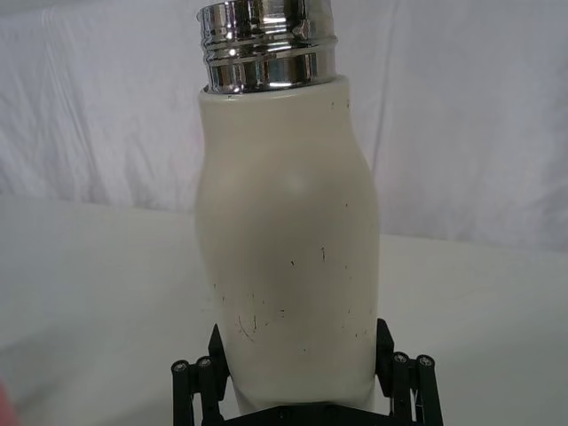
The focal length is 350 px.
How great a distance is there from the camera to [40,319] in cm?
34.4

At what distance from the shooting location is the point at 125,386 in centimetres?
26.4

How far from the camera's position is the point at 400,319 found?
0.302 metres

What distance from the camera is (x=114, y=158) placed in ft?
2.050

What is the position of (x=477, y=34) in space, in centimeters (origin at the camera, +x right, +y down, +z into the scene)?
(19.8, -19.2, 36.0)

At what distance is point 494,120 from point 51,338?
50.5 cm

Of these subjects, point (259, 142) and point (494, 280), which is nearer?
point (259, 142)

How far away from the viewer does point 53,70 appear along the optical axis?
588 millimetres

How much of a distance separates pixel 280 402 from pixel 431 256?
29.8 centimetres

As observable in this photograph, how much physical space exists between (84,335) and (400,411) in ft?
0.977

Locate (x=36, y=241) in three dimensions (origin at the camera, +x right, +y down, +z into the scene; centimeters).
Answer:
(-36.6, 3.4, 50.6)

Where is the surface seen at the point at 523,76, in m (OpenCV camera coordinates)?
(0.247, -0.149, 0.362)

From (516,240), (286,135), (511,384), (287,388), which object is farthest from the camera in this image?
(516,240)

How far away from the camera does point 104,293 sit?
376 millimetres

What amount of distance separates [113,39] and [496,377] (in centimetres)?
62.5

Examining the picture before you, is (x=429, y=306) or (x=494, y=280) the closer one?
(x=429, y=306)

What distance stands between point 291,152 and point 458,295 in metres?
0.288

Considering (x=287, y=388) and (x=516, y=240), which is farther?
(x=516, y=240)

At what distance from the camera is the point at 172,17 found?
0.473 m

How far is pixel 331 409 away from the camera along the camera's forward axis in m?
0.134

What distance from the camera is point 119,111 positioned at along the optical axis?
576mm

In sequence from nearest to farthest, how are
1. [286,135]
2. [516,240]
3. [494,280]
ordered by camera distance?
1. [286,135]
2. [494,280]
3. [516,240]

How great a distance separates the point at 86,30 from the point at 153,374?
52.8 centimetres
